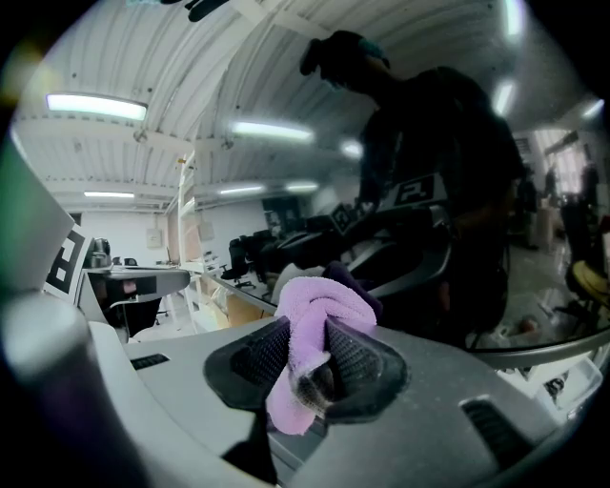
Operator: Determine whether the spot at (211, 273) is positioned at a distance of less than 10 inches from the camera.
(a) Yes
(b) No
Robot: b
Operator: Determine whether the spot at (239, 305) is positioned at a distance of less than 50 inches from the camera.
(a) Yes
(b) No
Robot: a
Operator: Determine whether the spot at (313, 312) is positioned at a distance of less than 2 inches from the camera.
(a) No
(b) Yes
Robot: a
